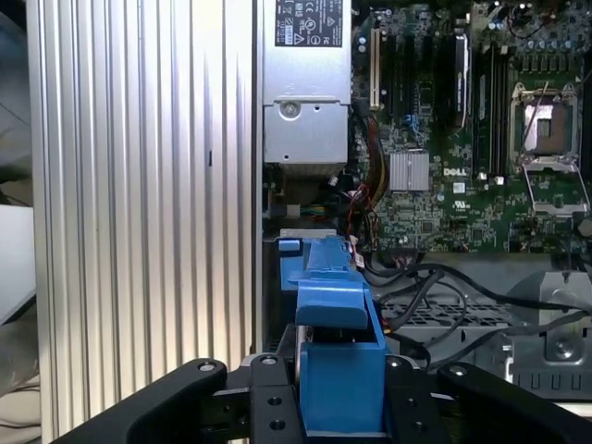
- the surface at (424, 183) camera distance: 0.414 m
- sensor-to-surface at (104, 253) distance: 0.445 m
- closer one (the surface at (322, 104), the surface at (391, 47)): the surface at (322, 104)
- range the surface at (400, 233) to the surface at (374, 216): 0.037 m
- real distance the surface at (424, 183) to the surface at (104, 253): 0.388 m
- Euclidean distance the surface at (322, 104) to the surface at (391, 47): 0.196 m
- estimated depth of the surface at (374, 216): 0.420 m
